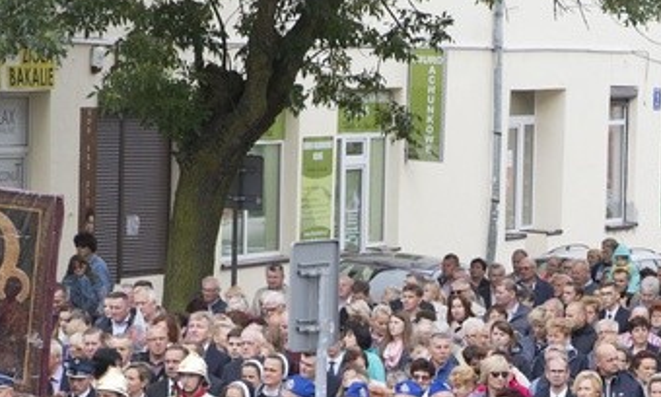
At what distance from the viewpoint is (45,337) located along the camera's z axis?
1582cm

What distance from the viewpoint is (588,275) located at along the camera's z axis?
26.9m

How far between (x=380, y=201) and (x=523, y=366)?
16545mm

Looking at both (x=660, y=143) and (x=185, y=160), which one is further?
(x=660, y=143)

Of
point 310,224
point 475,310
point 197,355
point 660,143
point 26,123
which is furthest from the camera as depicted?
point 660,143

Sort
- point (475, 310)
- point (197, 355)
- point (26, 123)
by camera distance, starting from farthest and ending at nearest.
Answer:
1. point (26, 123)
2. point (475, 310)
3. point (197, 355)

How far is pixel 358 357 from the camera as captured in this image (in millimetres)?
18144

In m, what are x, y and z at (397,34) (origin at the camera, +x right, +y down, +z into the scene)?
(0.71, -1.73, 26.35)

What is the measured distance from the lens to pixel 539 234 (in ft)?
133

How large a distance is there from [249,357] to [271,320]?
79.1 inches

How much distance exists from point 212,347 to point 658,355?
11.8ft

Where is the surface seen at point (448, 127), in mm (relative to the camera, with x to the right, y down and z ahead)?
(1729, -1044, 36797)

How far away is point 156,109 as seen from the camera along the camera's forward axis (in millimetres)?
24098

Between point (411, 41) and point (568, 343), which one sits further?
point (411, 41)

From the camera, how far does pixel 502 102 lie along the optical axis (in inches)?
1503

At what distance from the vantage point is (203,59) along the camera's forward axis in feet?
83.6

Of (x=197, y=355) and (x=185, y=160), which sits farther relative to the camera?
(x=185, y=160)

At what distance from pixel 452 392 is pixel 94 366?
243 cm

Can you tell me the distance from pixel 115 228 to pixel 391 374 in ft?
38.4

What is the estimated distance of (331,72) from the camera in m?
26.6

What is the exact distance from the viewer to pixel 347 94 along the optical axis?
26644 mm

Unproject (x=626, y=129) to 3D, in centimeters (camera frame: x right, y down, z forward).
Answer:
(513, -120, 4321)

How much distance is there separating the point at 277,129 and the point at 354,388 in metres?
17.6
